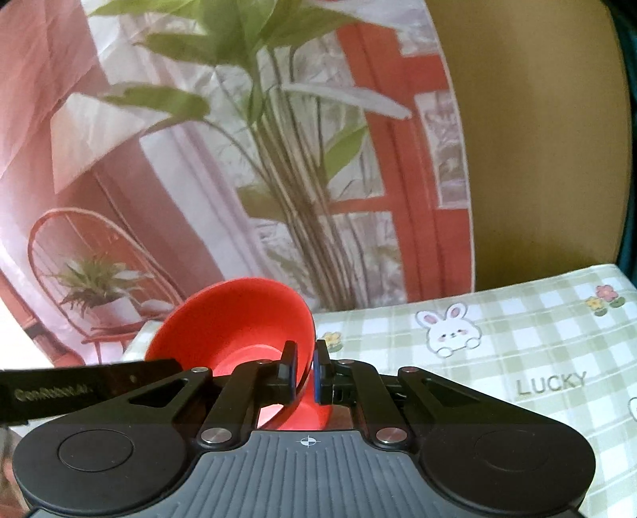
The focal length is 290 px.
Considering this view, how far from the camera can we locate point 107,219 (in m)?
0.43

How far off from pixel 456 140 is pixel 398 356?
27.3 centimetres

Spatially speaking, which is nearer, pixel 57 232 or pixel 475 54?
pixel 475 54

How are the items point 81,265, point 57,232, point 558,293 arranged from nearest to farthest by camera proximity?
point 558,293, point 57,232, point 81,265

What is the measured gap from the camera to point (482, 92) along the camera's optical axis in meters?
0.26

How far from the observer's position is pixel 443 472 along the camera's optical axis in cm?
4.2

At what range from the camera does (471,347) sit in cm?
31.5

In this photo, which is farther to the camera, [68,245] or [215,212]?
[68,245]

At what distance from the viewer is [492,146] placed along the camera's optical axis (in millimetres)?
301

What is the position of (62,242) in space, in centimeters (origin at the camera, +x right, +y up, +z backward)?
(-49.7, 7.3, -46.4)

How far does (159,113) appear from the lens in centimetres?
31.2

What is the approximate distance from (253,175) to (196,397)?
340 mm

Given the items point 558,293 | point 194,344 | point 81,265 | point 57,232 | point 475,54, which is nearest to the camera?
point 194,344

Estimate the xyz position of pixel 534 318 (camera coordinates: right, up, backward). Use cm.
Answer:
(30.5, -5.4, -30.4)

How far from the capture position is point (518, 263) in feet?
1.27

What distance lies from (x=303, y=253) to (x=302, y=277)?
0.168 feet

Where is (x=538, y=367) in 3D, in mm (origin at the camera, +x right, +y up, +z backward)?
(266, -102, -250)

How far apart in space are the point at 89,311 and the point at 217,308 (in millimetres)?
647

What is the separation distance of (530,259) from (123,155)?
646mm

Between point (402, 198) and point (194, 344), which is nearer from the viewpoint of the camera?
point (194, 344)

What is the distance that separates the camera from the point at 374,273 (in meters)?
0.44

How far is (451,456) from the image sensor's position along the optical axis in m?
0.05

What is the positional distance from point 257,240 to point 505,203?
37.1 centimetres
